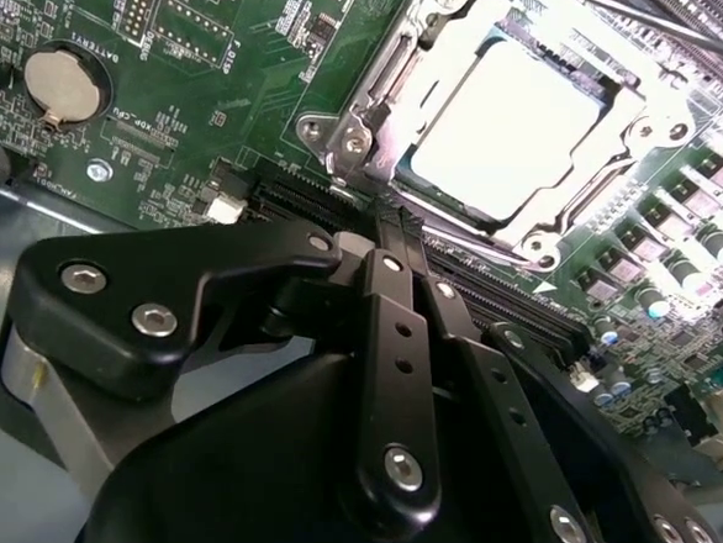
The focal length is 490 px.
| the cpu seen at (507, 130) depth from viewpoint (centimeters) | 13.8 |
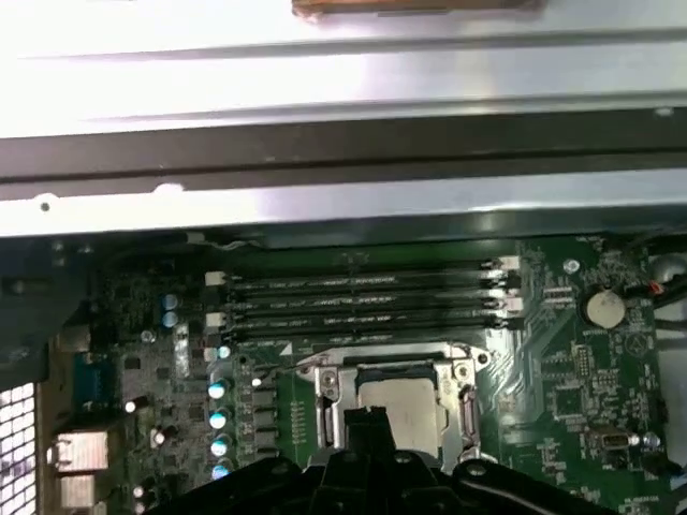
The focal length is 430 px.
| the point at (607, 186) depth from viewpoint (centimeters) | 7.9 |
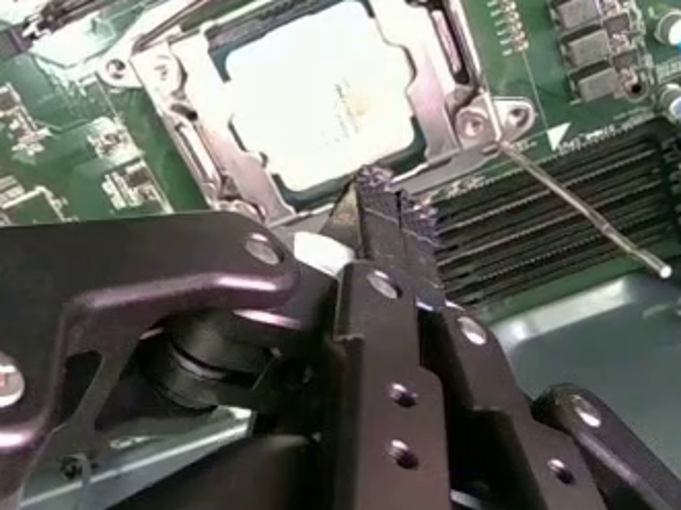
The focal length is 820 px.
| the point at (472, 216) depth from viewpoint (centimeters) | 24.0 |
